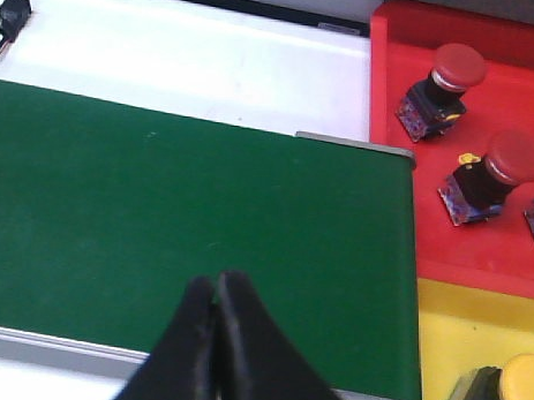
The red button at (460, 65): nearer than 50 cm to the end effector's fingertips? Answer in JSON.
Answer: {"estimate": true}
